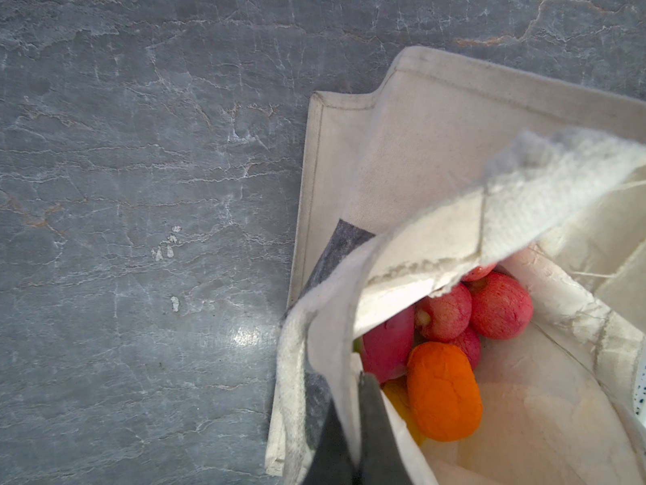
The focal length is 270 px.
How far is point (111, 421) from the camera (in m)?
0.272
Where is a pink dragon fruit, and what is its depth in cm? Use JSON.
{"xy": [388, 348], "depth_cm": 22.1}
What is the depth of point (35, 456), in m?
0.265
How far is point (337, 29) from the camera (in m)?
0.252
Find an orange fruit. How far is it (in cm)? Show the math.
Location: (445, 390)
Opposite edges: (408, 399), (476, 382)
Size in pixels = √((476 − 408)² + (399 − 382)²) = 70 px
Actual size ≈ 5.5 cm
Distance from the camera = focal length × actual size ÷ size in pixels = 270 × 5.5 ÷ 70 = 21.2 cm
